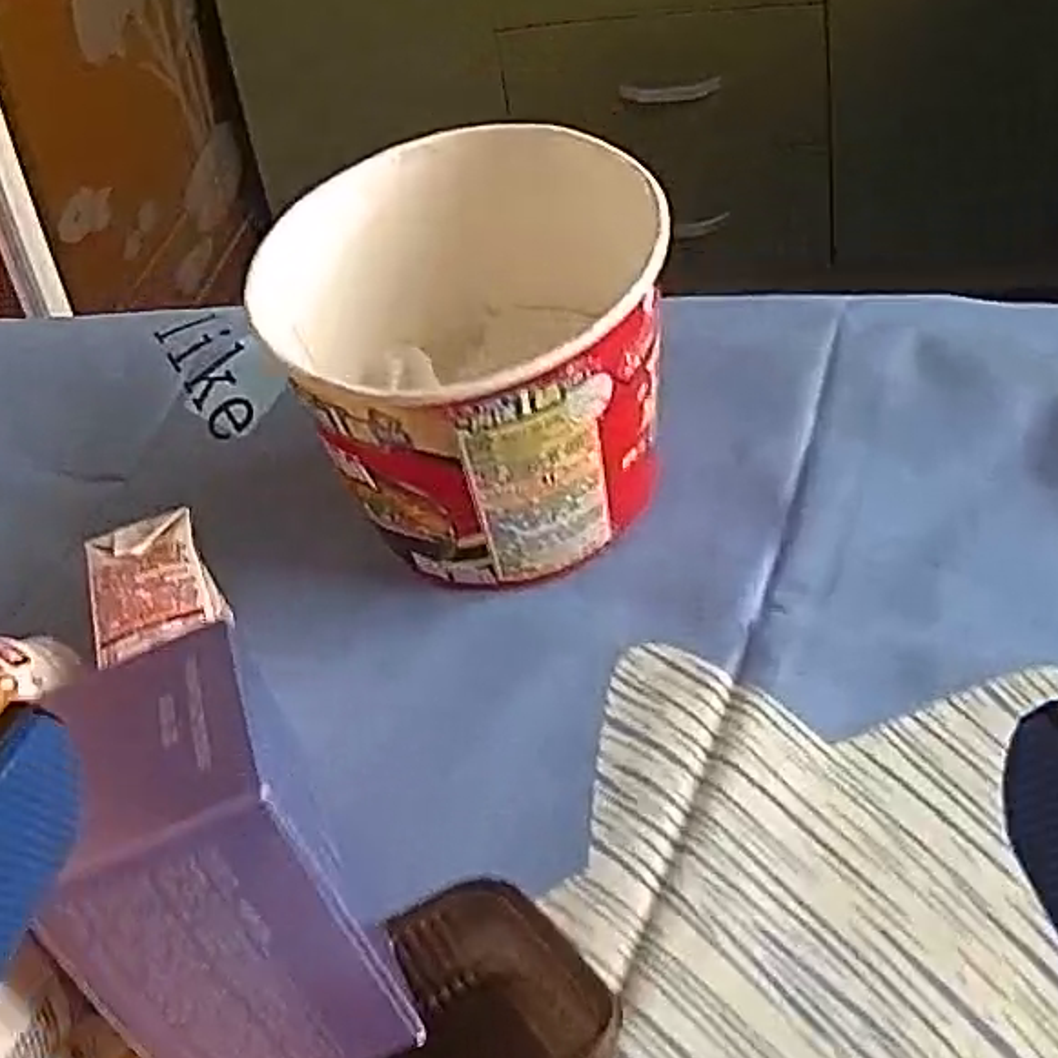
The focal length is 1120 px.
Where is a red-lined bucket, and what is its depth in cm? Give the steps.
Position in the image: (454, 301)
Edges: (391, 149), (619, 532)
Apparent size = sqrt((619 - 391)**2 + (532 - 149)**2) = 446 px
True size ~ 15.4 cm
Depth = focal length * true size / apparent size = 1120 * 15.4 / 446 = 38.7 cm
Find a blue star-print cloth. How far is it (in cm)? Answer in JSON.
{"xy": [909, 498], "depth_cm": 37.9}
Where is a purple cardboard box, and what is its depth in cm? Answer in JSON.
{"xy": [201, 916], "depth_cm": 18.1}
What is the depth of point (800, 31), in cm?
149.5
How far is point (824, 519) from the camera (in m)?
0.380
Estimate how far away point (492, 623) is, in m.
0.366
